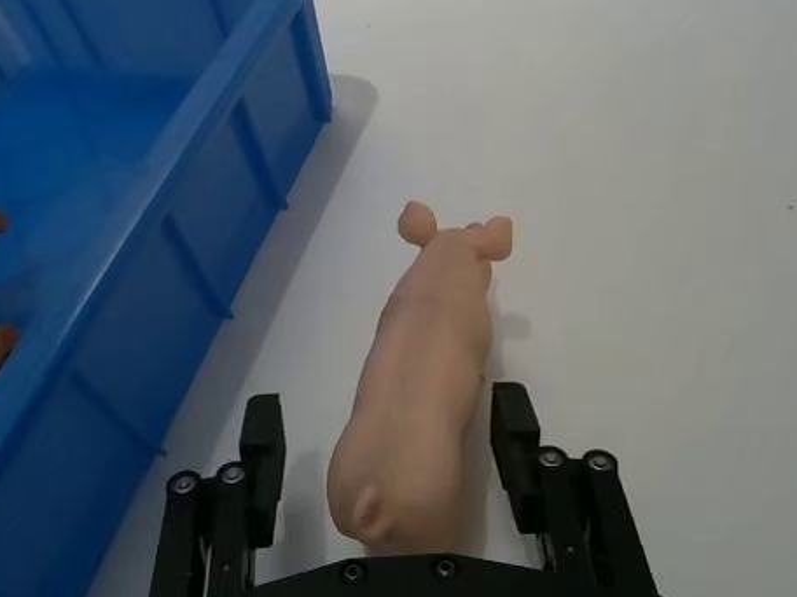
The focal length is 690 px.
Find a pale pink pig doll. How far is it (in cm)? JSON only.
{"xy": [395, 473], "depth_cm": 14.1}
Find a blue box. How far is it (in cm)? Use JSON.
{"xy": [109, 79], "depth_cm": 31.0}
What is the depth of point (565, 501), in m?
0.139
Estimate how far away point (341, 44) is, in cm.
31.0
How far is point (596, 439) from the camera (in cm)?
18.7
